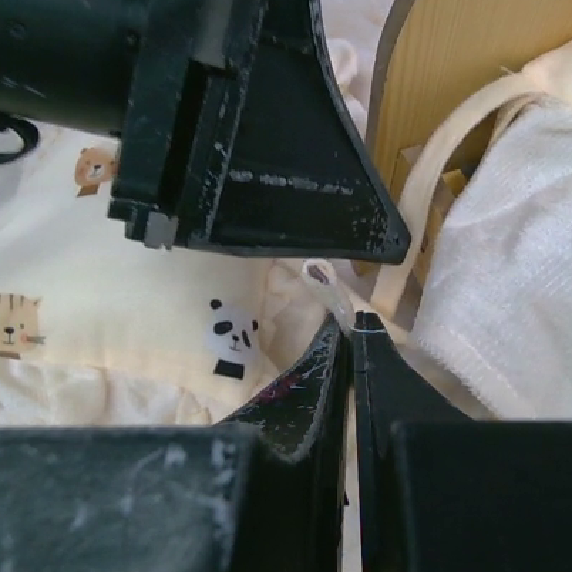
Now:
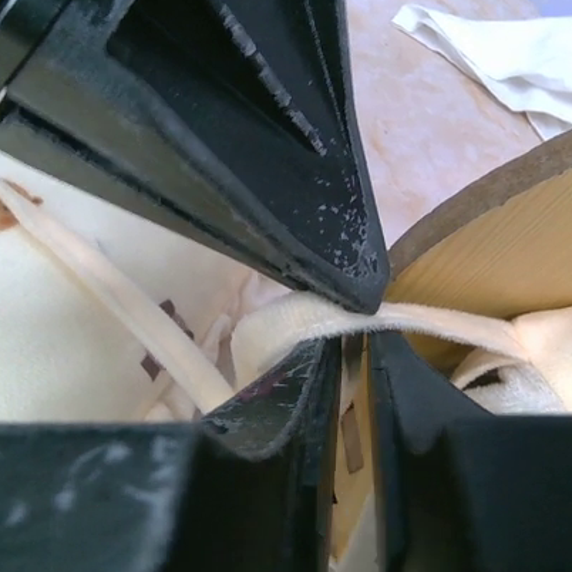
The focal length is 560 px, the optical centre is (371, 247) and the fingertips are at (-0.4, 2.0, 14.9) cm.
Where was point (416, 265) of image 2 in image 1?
[394, 59]
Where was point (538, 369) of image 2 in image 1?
[552, 95]
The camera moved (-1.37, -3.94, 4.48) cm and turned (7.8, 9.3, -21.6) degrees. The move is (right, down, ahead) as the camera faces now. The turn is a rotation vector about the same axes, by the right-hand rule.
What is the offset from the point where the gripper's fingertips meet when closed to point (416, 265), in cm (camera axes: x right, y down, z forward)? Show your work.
Same point in image 1: (394, 59)
Lens distortion: small
Without the rotation = (394, 59) rotated by (-7.8, -9.3, 21.6) degrees = (357, 143)
Parallax in y = 143 - 265 = -122 px
Pixels from centre = 143 - 247 = -104 px
Depth = (focal length * move down - pixels from centre * move ahead) / parallax = (560 * (-3.94) - (-104) * 4.48) / (-122) = (-2206.4 - (-465.92)) / (-122) = -1740.48 / (-122) = 14.3 cm
Right of the camera = (x - centre x) * depth / focal length = (416 - 371) * 14.3 / 560 = 1.1 cm
Down from the camera = (y - centre y) * depth / focal length = (265 - 247) * 14.3 / 560 = 0.5 cm
From the fingertips = (right, down, depth) - fingertips = (1.1, 0.5, 14.3) - (-0.4, 2.0, 14.9) = (1.5, -1.5, -0.6) cm
Would the fingertips close on that exact spot? maybe
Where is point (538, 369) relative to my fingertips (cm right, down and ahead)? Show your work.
Same point in image 1: (552, 95)
Lens distortion: small
Without the rotation = (552, 95) rotated by (-7.8, -9.3, 21.6) degrees = (481, 233)
Parallax in y = 233 - 369 = -136 px
Pixels from centre = 233 - 247 = -14 px
Depth = (focal length * move down - pixels from centre * move ahead) / parallax = (560 * (-3.94) - (-14) * 4.48) / (-136) = (-2206.4 - (-62.72)) / (-136) = -2143.68 / (-136) = 15.8 cm
Right of the camera = (x - centre x) * depth / focal length = (538 - 371) * 15.8 / 560 = 4.7 cm
Down from the camera = (y - centre y) * depth / focal length = (369 - 247) * 15.8 / 560 = 3.4 cm
From the fingertips = (right, down, depth) - fingertips = (4.7, 3.4, 15.8) - (-0.4, 2.0, 14.9) = (5.1, 1.4, 0.9) cm
Would the fingertips close on that exact spot? no
